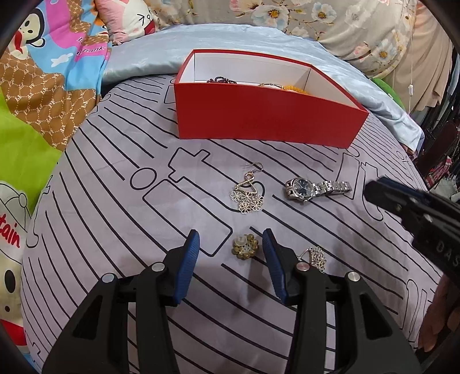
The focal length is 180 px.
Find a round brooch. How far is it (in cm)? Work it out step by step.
Location: (244, 246)
Edges: (241, 235), (248, 258)
Size in the image = √((248 − 241)² + (258 − 235)²) = 24 px
Real size ≈ 1.8 cm
Depth = focal length × real size ÷ size in the image = 180 × 1.8 ÷ 24 = 13.5 cm
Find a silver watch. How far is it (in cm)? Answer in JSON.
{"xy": [313, 188], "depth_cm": 15.5}
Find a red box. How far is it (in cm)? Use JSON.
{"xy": [264, 114], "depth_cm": 16.3}
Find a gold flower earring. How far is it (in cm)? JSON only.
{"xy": [247, 196], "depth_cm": 14.9}
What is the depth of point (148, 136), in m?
0.181
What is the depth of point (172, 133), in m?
0.188
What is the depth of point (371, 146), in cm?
22.6
